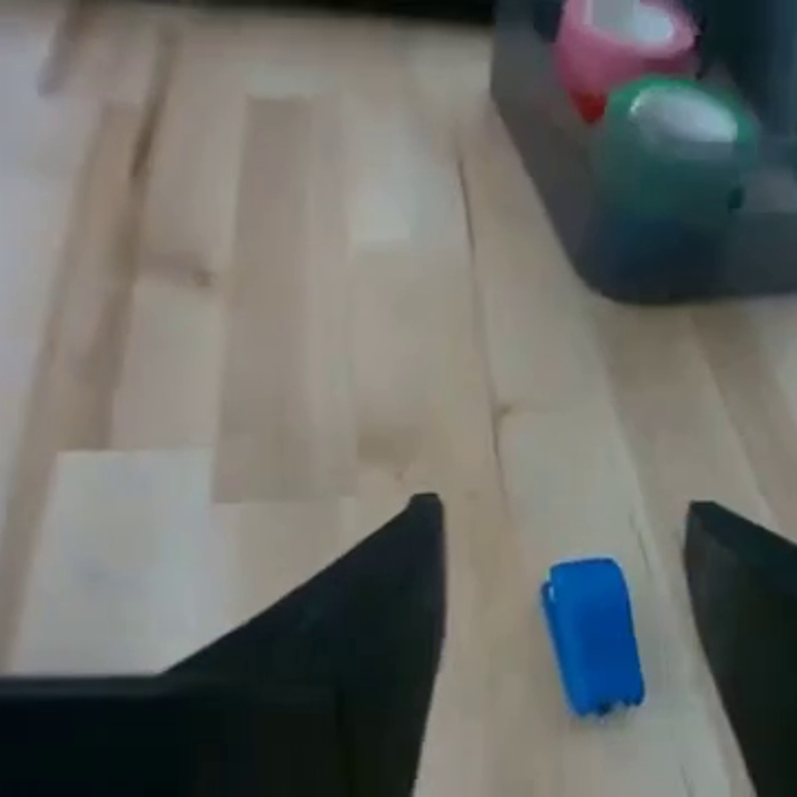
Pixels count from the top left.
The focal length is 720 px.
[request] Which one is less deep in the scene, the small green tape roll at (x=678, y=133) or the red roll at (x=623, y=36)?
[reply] small green tape roll
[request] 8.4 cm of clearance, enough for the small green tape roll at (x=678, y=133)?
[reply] Yes
